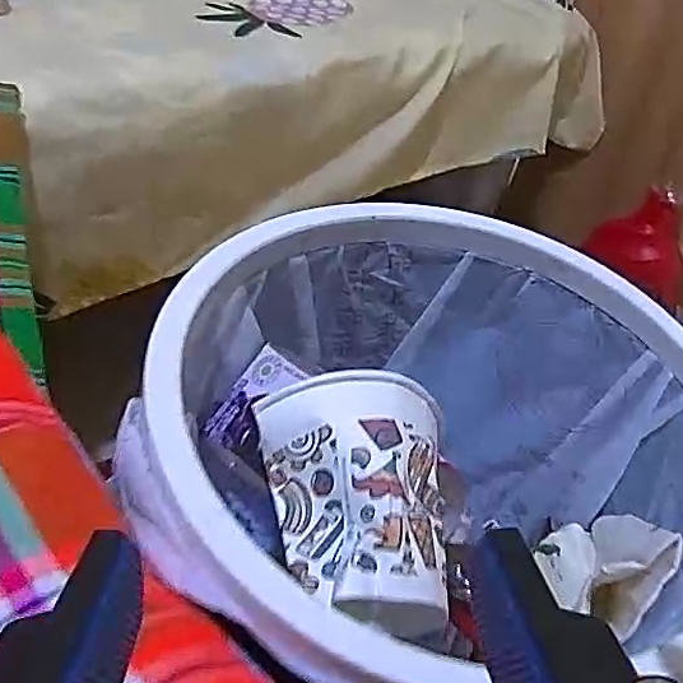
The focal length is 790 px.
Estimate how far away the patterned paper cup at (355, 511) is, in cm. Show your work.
Real size ≈ 5.3 cm
Endpoints: (276, 517), (441, 506)
Apparent size = sqrt((441 - 276)^2 + (517 - 506)^2) = 165 px
Distance = focal length * real size / apparent size = 790 * 5.3 / 165 = 25.4 cm
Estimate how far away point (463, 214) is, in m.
0.364
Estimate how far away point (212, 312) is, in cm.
29.8
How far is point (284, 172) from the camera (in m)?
0.732
